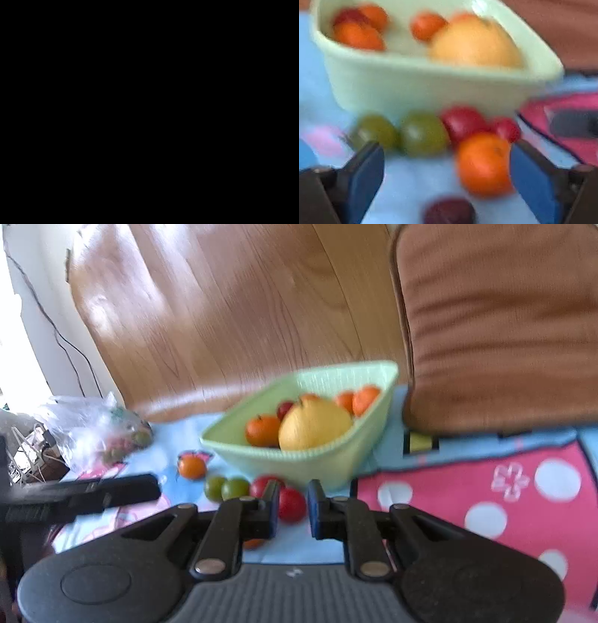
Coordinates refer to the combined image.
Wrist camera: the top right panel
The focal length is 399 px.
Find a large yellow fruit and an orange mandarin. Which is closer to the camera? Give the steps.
Large yellow fruit: pixel (476, 45), depth ≈ 27.5 cm
Orange mandarin: pixel (484, 165), depth ≈ 21.2 cm
Compare the depths: 21.2 < 27.5
Closer: orange mandarin
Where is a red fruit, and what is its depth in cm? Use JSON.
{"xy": [462, 122], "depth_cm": 24.5}
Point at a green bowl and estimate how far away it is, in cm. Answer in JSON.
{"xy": [390, 84], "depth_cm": 23.7}
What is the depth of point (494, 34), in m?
0.280
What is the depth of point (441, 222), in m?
0.178
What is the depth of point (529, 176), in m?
0.123
